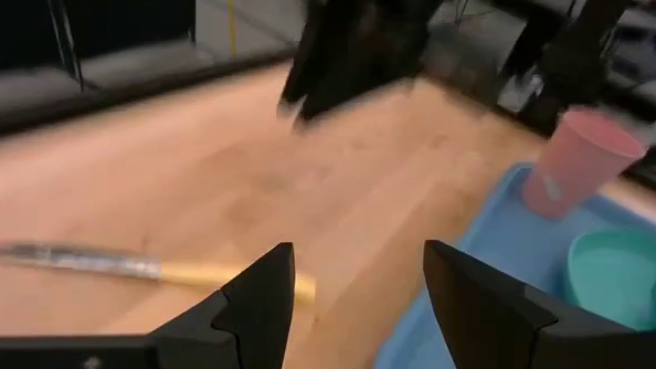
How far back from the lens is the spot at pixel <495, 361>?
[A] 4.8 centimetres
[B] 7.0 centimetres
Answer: B
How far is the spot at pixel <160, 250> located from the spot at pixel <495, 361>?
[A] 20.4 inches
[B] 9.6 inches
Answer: B
